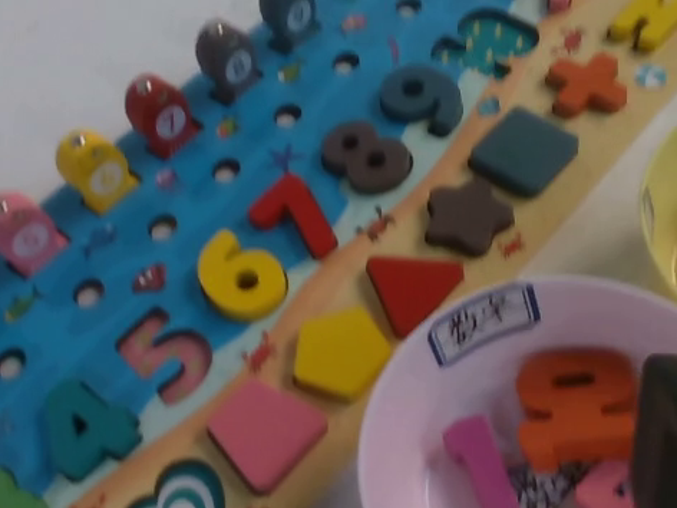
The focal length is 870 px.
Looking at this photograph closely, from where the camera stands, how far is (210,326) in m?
0.327

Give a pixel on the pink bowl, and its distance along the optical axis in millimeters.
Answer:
[396, 458], 266 millimeters

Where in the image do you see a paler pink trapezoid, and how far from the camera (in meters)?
(264, 431), 0.296 meters

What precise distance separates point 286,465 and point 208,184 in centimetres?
12.9

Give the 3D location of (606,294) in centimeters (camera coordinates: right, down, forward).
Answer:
(8.2, 1.3, 26.5)

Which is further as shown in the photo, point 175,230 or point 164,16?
point 164,16

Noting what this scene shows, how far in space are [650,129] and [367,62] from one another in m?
0.124

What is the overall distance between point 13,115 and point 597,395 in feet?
0.941

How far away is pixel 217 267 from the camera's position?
1.097ft

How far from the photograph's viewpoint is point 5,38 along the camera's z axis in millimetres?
436

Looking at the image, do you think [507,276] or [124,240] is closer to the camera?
[507,276]

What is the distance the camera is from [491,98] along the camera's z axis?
0.364m

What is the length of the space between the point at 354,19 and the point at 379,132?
69 millimetres

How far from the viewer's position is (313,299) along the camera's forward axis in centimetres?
32.6

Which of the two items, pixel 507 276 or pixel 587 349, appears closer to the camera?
pixel 587 349

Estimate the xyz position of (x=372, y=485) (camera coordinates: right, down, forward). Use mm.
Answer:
(10, 65, 248)

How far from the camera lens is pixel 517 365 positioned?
11.03 inches

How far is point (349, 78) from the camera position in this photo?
38.3 centimetres

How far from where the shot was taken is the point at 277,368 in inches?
12.31
